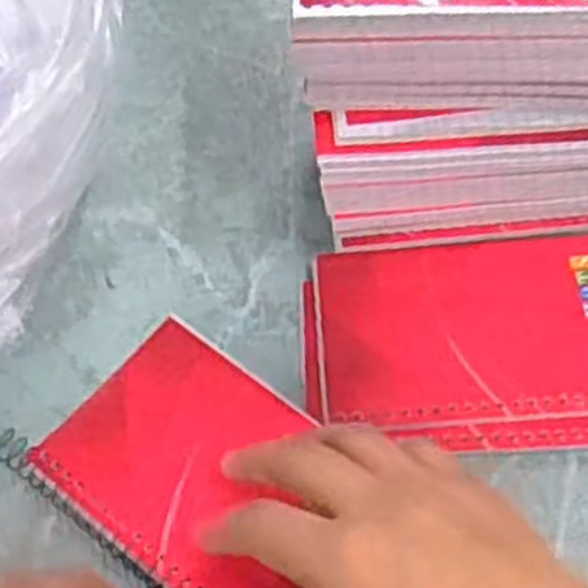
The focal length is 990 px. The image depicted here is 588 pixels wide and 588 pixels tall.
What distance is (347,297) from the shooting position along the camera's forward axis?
417 millimetres

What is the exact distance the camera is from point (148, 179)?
1.526ft

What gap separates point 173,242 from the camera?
1.466 ft

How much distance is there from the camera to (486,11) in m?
0.318

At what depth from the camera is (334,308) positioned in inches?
16.37

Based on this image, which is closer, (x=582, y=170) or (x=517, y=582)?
(x=517, y=582)

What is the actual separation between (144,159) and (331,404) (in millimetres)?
157

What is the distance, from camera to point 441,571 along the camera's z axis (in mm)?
286

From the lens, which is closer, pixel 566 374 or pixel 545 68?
pixel 545 68

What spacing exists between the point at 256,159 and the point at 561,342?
166 mm

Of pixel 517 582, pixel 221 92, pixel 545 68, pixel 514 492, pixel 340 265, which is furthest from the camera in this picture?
pixel 221 92

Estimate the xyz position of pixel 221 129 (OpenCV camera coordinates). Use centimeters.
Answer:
(-3.5, -8.0, 47.8)

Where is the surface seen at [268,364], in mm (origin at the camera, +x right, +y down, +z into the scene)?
(-11, 29, 415)

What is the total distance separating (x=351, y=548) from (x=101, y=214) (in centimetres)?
22.3

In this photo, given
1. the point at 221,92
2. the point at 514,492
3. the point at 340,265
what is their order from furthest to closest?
the point at 221,92
the point at 340,265
the point at 514,492

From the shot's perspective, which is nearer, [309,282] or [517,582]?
[517,582]

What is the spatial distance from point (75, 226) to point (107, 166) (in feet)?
0.115

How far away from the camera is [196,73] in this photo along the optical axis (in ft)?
1.636

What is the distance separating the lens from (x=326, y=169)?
386 millimetres

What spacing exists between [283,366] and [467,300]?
8.3 centimetres

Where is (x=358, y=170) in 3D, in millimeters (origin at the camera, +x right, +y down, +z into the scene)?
(26, -49, 386)

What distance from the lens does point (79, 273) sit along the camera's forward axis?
442mm

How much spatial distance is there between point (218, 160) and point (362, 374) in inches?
5.28
